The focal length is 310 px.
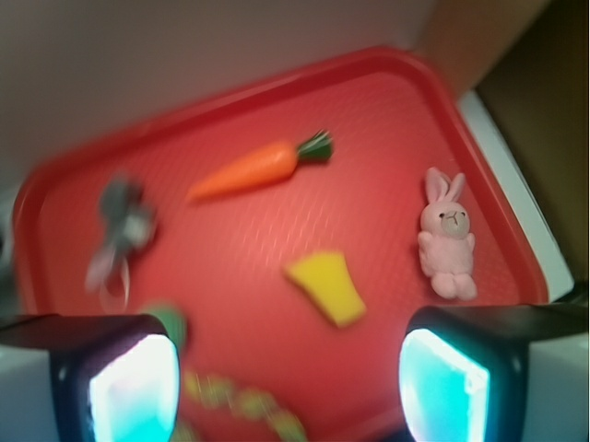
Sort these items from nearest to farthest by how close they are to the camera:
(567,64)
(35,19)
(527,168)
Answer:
(35,19), (567,64), (527,168)

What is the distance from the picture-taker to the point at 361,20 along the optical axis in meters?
0.25

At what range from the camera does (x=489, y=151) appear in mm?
288

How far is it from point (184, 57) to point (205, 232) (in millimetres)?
138

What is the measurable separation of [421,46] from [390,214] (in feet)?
0.56

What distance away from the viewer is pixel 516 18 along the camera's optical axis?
18.0cm

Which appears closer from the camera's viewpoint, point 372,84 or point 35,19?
point 35,19

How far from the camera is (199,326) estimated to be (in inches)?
9.41

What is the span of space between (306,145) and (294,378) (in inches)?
7.36

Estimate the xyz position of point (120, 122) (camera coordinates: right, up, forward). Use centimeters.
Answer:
(-13.8, 8.9, 25.6)

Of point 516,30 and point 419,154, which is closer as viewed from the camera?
point 516,30

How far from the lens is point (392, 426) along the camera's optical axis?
21.9cm

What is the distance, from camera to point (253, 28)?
22.6 centimetres

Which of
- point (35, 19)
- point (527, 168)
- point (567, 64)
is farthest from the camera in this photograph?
point (527, 168)

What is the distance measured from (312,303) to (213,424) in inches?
4.72

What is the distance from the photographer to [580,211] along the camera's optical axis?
24.3 cm

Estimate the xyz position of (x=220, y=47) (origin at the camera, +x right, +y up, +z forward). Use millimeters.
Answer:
(-46, 138, 230)

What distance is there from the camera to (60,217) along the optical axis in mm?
255

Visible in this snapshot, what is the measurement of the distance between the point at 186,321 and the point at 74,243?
11.9 cm

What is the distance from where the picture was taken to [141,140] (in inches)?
10.31

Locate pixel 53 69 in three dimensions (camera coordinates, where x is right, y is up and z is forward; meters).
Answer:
(-0.155, 0.107, 0.192)

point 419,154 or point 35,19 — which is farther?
point 419,154

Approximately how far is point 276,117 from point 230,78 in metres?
0.05
